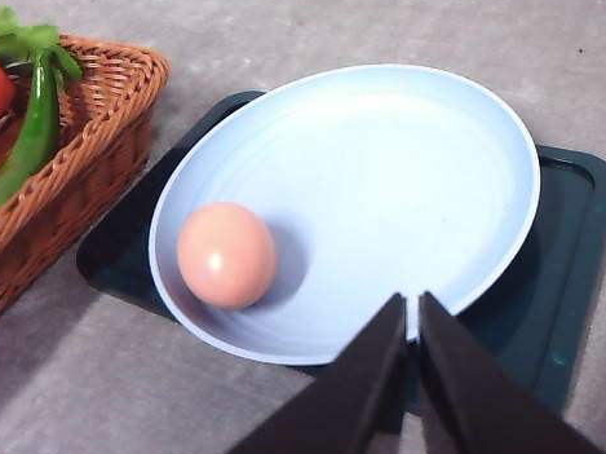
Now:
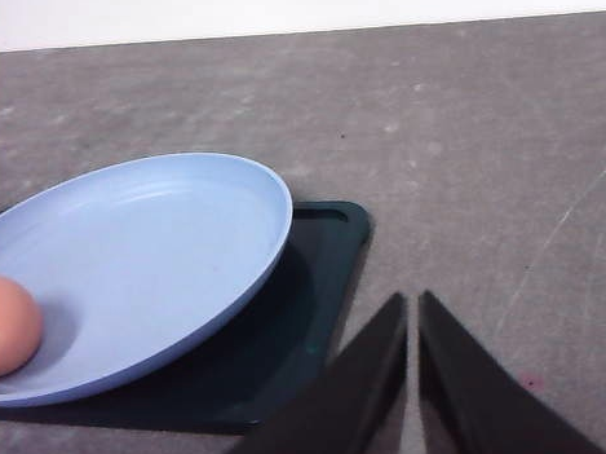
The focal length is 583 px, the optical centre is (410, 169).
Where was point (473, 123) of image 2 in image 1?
out of view
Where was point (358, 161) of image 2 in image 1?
[601, 91]
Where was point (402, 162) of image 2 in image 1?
out of view
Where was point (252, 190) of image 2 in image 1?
[485, 126]
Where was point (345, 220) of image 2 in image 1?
[592, 184]
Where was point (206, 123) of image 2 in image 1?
[420, 9]
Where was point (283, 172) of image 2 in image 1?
[510, 94]
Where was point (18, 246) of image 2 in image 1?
[248, 150]
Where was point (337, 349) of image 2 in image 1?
[582, 362]
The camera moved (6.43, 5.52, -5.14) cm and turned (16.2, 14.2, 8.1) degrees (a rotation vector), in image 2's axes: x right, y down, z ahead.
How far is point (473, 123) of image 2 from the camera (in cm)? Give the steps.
In image 1: out of view, so can't triangulate
Estimated depth: about 47.2 cm
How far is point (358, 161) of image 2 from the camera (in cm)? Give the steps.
In image 1: (601, 91)
Lens distortion: small
Without the rotation = (601, 91) rotated by (-16.2, -14.2, -8.1) degrees = (449, 242)
Shift in x = 449 - 358 = 91 px
Pixels from centre = 449 - 410 = 39 px
Depth = (focal length * move right - pixels from centre * move ahead) / shift = (583 * 6.43 - 39 * (-5.14)) / 91 = (3748.69 - (-200.46)) / 91 = 3949.15 / 91 = 43.4 cm
